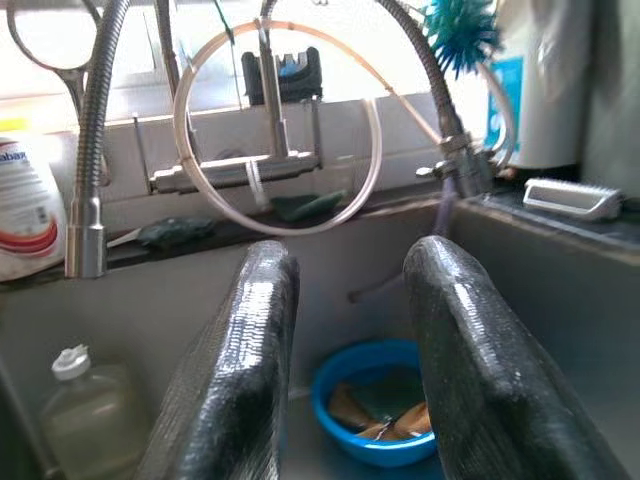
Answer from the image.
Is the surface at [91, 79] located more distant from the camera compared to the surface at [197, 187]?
no
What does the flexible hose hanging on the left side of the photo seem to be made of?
It seems to be made of shiny, ribbed metal.
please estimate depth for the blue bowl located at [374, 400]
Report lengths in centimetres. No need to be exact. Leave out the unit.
46
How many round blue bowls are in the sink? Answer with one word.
One
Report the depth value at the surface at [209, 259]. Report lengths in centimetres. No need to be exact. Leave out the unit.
43
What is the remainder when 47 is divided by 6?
The remainder is 5, because 6 times 7 is 42.
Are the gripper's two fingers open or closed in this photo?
They are open.
